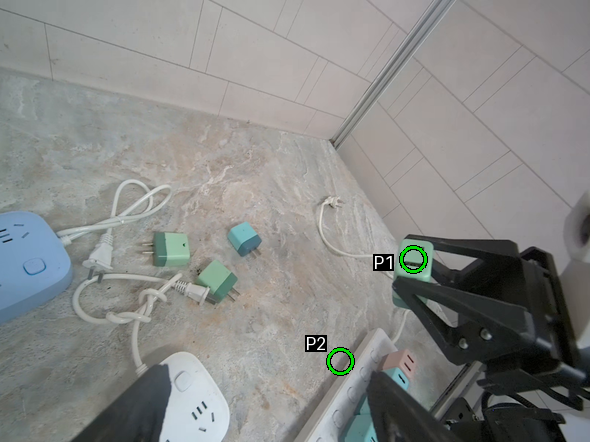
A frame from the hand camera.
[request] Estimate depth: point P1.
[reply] about 21.7cm
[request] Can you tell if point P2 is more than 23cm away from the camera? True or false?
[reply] true
